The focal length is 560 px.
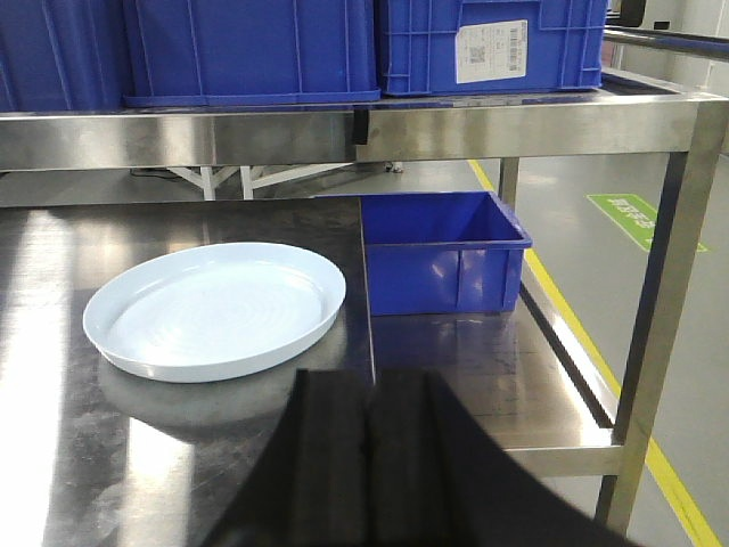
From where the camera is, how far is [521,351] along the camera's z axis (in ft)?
3.42

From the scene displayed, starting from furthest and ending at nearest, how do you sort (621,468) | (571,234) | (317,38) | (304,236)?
(571,234), (621,468), (317,38), (304,236)

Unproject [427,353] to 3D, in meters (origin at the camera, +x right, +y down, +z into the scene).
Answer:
(0.119, 0.188, 1.058)

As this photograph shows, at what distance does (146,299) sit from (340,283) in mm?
148

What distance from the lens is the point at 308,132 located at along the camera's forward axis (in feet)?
1.92

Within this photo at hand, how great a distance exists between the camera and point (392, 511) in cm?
7.7

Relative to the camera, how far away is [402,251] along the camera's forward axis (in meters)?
1.08

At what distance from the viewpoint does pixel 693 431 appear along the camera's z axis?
4.245 ft

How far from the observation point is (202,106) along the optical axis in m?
0.73

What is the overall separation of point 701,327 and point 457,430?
1.84 m

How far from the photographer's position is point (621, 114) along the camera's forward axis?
59.8 centimetres

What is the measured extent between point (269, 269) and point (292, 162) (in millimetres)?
167

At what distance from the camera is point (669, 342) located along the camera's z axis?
2.406ft

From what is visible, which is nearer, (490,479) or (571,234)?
(490,479)

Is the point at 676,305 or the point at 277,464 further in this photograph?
the point at 676,305

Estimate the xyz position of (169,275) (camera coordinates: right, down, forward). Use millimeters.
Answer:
(-155, 17, 448)

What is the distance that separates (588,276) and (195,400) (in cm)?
163.8

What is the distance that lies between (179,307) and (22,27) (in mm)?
409

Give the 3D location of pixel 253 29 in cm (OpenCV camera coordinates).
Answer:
(-13.6, -27.8, 69.8)

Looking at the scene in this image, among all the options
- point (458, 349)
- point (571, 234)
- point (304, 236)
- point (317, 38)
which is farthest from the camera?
point (571, 234)

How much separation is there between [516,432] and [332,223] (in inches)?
19.30

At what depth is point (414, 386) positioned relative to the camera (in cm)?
10.5

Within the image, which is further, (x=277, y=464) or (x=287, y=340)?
(x=287, y=340)
